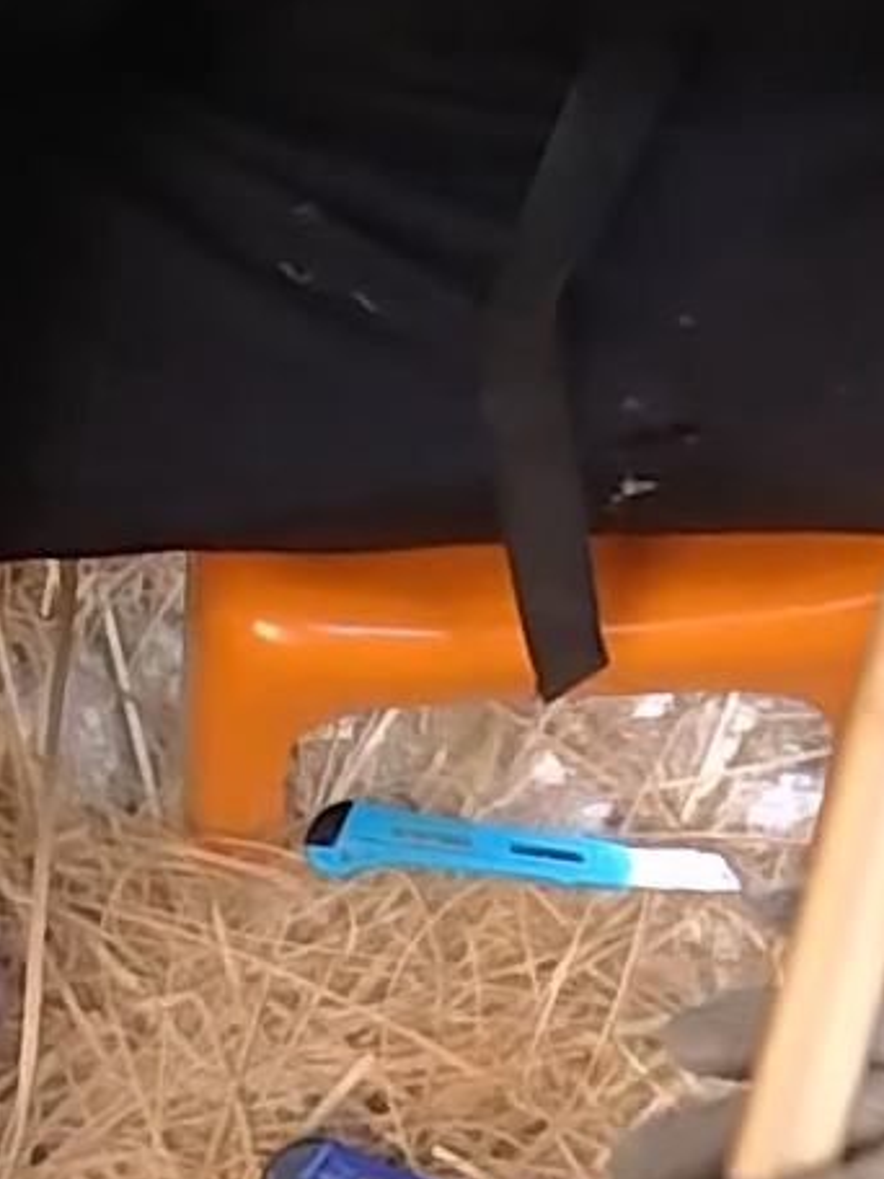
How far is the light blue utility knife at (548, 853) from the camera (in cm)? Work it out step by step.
Edges: (303, 840), (727, 862)
True size across the view: about 18.6 cm
Size in the image = sqrt((727 - 303)^2 + (862 - 840)^2) = 425 px
Focal length: about 1580 px
Distance from the camera = focal length * true size / size in the image = 1580 * 18.6 / 425 = 69.1 cm
